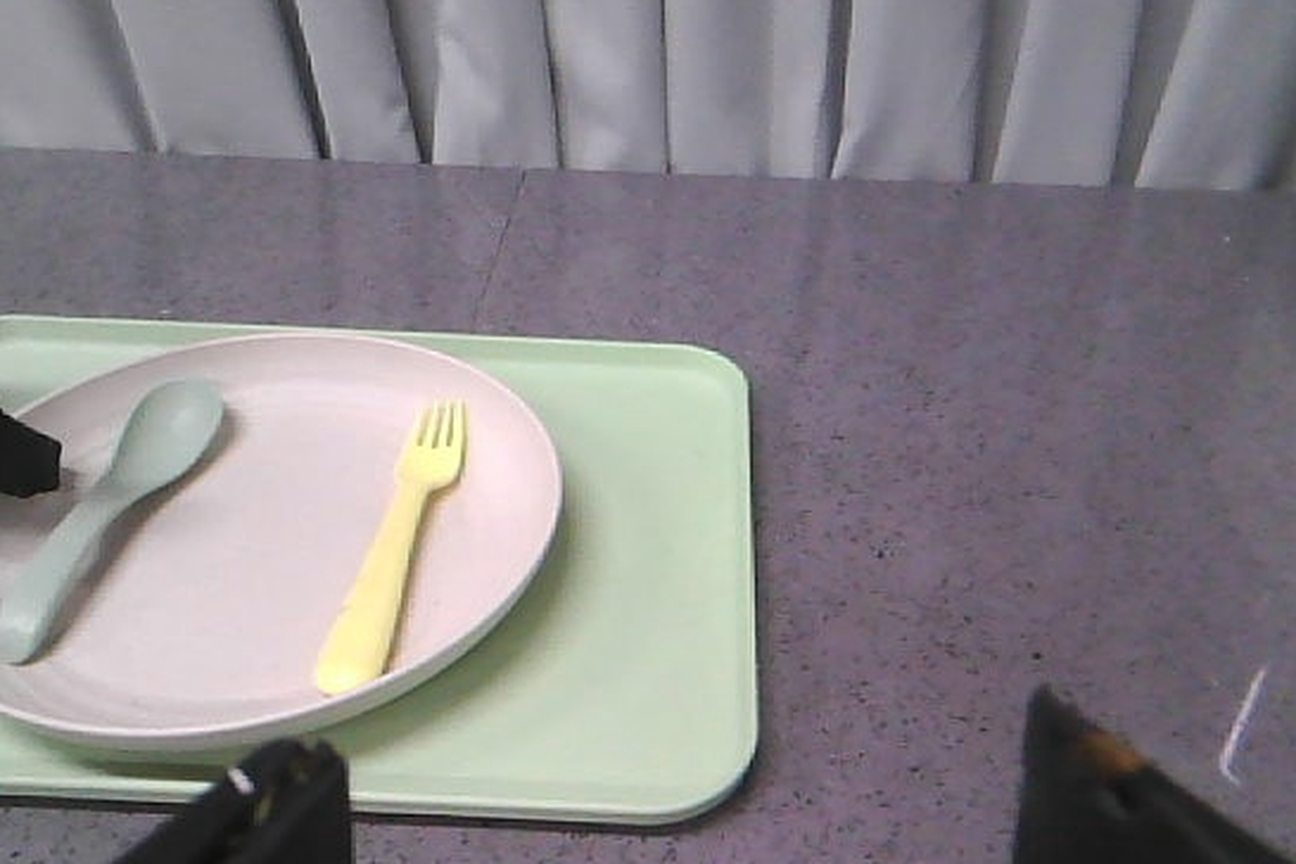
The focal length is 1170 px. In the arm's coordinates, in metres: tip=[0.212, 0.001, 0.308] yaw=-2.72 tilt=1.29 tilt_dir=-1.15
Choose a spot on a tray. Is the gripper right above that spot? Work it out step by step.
Tray: pixel (604, 706)
Where the gripper would land: below the picture
Gap right in the picture: about -0.023 m
Gap up in the picture: about 0.192 m
Picture right, in the arm's axes = (cos(yaw), sin(yaw)) = (cos(-2.72), sin(-2.72)) = (-0.912, -0.409)
Picture up, in the arm's axes = (-sin(yaw), cos(yaw)) = (0.409, -0.912)
Move = gap right * picture right + gap up * picture up = -0.023 * (-0.912, -0.409) + 0.192 * (0.409, -0.912) = (0.100, -0.166) m
New position = tip + move = (0.212, 0.001) + (0.100, -0.166) = (0.312, -0.165) m
Length of the move = sqrt(0.100^2 + (-0.166)^2) = 0.194 m
Lined up (within 0.02 m)? 0.194 >= 0.02, so no
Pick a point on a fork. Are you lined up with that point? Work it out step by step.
Fork: pixel (430, 461)
Where the gripper would land: below the picture
Gap right in the picture: about -0.099 m
Gap up in the picture: about 0.319 m
Picture right, in the arm's axes = (cos(yaw), sin(yaw)) = (cos(-2.72), sin(-2.72)) = (-0.912, -0.409)
Picture up, in the arm's axes = (-sin(yaw), cos(yaw)) = (0.409, -0.912)
Move = gap right * picture right + gap up * picture up = -0.099 * (-0.912, -0.409) + 0.319 * (0.409, -0.912) = (0.221, -0.250) m
New position = tip + move = (0.212, 0.001) + (0.221, -0.250) = (0.433, -0.249) m
Length of the move = sqrt(0.221^2 + (-0.250)^2) = 0.334 m
Lined up (within 0.02 m)? 0.334 >= 0.02, so no
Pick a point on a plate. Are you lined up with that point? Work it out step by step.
Plate: pixel (193, 634)
Where the gripper would land: below the picture
Gap right in the picture: about -0.166 m
Gap up in the picture: about 0.224 m
Picture right, in the arm's axes = (cos(yaw), sin(yaw)) = (cos(-2.72), sin(-2.72)) = (-0.912, -0.409)
Picture up, in the arm's axes = (-sin(yaw), cos(yaw)) = (0.409, -0.912)
Move = gap right * picture right + gap up * picture up = -0.166 * (-0.912, -0.409) + 0.224 * (0.409, -0.912) = (0.243, -0.136) m
New position = tip + move = (0.212, 0.001) + (0.243, -0.136) = (0.455, -0.135) m
Length of the move = sqrt(0.243^2 + (-0.136)^2) = 0.278 m
Lined up (within 0.02 m)? 0.278 >= 0.02, so no
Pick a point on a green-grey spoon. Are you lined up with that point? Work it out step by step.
Green-grey spoon: pixel (172, 426)
Where the gripper would land: below the picture
Gap right in the picture: about -0.212 m
Gap up in the picture: about 0.344 m
Picture right, in the arm's axes = (cos(yaw), sin(yaw)) = (cos(-2.72), sin(-2.72)) = (-0.912, -0.409)
Picture up, in the arm's axes = (-sin(yaw), cos(yaw)) = (0.409, -0.912)
Move = gap right * picture right + gap up * picture up = -0.212 * (-0.912, -0.409) + 0.344 * (0.409, -0.912) = (0.334, -0.227) m
New position = tip + move = (0.212, 0.001) + (0.334, -0.227) = (0.546, -0.226) m
Length of the move = sqrt(0.334^2 + (-0.227)^2) = 0.404 m
Lined up (within 0.02 m)? 0.404 >= 0.02, so no
